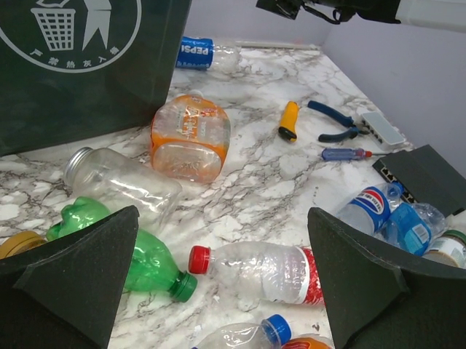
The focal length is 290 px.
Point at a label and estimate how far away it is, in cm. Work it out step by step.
Position in the image: (196, 51)
Edge pixels: (194, 68), (196, 39)
Span in the image = sqrt((196 - 194)^2 + (68 - 39)^2) = 29 px
Real span: about 5.7 cm
Distance from the camera = focal length * real span / span in the image = 290 * 5.7 / 29 = 57.0 cm
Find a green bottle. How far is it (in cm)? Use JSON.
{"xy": [154, 272], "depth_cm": 29.4}
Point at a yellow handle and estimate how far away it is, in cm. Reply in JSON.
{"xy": [287, 131], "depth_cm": 54.0}
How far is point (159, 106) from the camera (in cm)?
44.8
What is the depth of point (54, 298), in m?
0.081
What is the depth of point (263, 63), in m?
0.717
